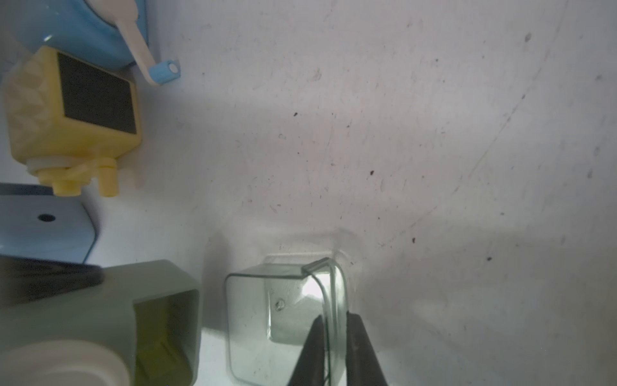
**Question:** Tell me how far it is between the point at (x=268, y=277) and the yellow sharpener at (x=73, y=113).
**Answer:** 15.9 centimeters.

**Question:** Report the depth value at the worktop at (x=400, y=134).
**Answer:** 10.4 centimeters.

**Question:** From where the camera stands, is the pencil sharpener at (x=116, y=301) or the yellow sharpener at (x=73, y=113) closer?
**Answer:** The pencil sharpener.

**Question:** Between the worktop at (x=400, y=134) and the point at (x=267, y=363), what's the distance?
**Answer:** 14.0 centimeters.

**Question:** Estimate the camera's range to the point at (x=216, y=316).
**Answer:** 14.2 centimeters.

